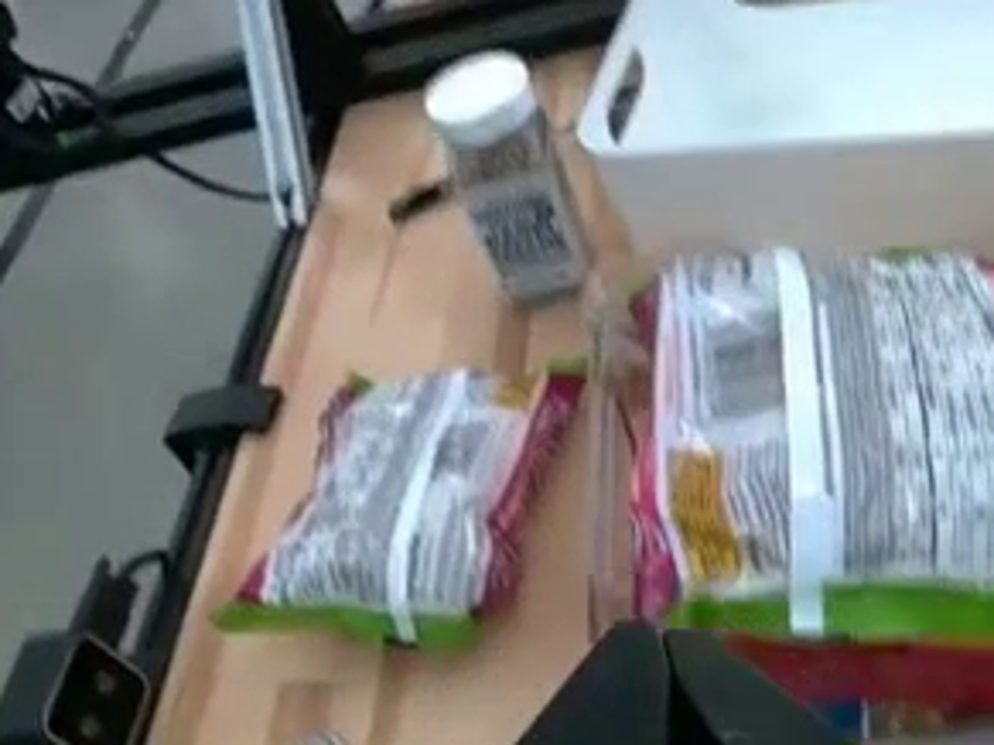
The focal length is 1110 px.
<question>What does the small bottle measure across?</question>
<answer>46 millimeters</answer>
<question>How big is the small bottle along its longest side?</question>
<answer>111 millimeters</answer>
<question>What distance is the small bottle from the camera at?</question>
<answer>448 millimeters</answer>
<question>how far the red ramen packet at [391, 565] from the small bottle at [479, 100]</question>
<answer>193 millimeters</answer>
<question>How far away from the viewer does the red ramen packet at [391, 565] sit?</question>
<answer>395 millimeters</answer>
